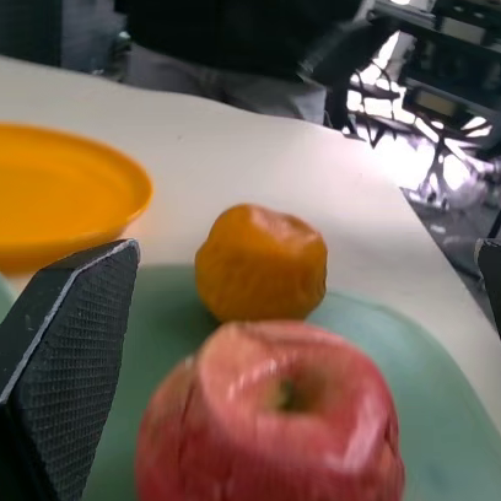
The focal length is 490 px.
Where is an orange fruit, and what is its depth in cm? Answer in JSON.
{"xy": [262, 258], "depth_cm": 22.9}
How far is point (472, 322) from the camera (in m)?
0.313
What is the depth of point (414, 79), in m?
0.250
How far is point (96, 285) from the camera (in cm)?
7.9
